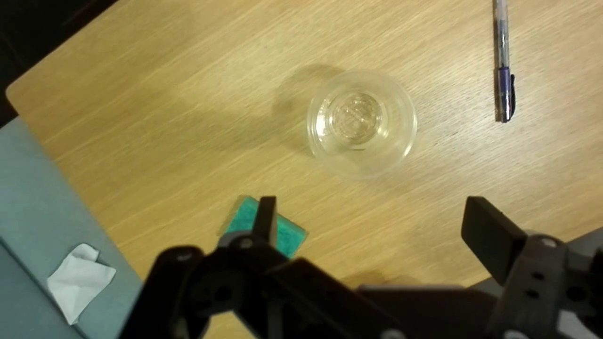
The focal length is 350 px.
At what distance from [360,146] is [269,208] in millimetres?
259

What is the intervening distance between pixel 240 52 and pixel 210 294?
12.14 inches

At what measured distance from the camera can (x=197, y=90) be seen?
15.06 inches

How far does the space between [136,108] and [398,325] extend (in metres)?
0.40

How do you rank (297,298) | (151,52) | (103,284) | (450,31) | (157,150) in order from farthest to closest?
1. (103,284)
2. (157,150)
3. (151,52)
4. (450,31)
5. (297,298)

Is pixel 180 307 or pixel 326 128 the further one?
pixel 326 128

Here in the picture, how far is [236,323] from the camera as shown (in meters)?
0.45

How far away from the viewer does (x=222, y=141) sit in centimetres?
39.6

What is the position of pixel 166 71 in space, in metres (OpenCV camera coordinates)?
(-0.152, -0.109, 0.379)

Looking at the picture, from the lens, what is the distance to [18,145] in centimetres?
70.3

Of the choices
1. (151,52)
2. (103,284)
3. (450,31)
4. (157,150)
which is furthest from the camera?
(103,284)

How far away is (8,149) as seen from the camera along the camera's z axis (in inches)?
27.74

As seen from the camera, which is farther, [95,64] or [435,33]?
[95,64]

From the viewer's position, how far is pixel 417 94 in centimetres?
36.6

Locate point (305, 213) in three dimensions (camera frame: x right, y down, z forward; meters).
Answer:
(0.001, 0.052, 0.409)

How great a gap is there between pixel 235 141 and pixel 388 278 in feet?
0.81

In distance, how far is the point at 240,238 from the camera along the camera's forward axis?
0.378 ft

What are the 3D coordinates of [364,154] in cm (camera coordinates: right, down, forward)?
(6.8, -1.8, 38.7)

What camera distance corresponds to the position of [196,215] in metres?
0.42

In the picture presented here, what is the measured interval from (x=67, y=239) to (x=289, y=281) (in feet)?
2.80

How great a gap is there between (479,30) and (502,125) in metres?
0.10

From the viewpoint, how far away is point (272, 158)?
0.40 m
